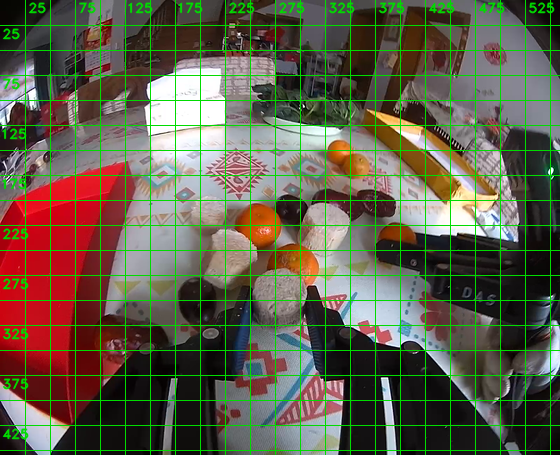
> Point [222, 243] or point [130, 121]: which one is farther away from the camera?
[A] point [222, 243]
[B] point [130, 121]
[B] point [130, 121]
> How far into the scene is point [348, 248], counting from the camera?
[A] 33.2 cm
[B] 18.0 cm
[B] 18.0 cm
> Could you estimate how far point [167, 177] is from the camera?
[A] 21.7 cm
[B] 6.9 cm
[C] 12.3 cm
[A] 21.7 cm
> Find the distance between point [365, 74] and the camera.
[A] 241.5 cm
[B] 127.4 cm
[A] 241.5 cm
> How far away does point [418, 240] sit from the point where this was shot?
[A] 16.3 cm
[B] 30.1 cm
[A] 16.3 cm
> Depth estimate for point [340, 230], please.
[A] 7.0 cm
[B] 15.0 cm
[B] 15.0 cm
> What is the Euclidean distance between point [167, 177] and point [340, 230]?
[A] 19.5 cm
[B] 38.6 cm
[A] 19.5 cm
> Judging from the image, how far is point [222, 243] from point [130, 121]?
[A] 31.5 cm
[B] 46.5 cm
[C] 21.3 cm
[B] 46.5 cm
